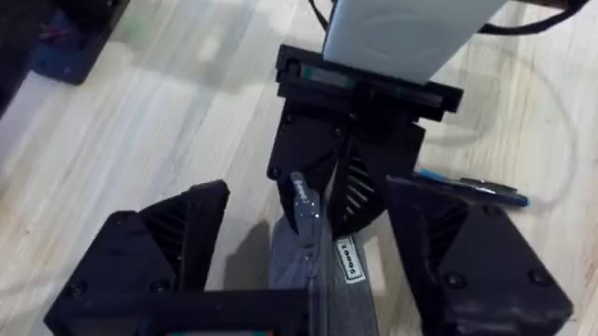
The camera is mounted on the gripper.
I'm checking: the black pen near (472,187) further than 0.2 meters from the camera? Yep
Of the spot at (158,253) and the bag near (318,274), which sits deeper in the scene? The bag near (318,274)
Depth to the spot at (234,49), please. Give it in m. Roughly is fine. Around 0.37 meters
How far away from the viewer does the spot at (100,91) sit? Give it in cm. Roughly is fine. Around 37 centimeters
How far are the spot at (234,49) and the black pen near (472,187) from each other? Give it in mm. Around 274 millimeters
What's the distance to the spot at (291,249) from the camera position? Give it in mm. Around 244 millimeters
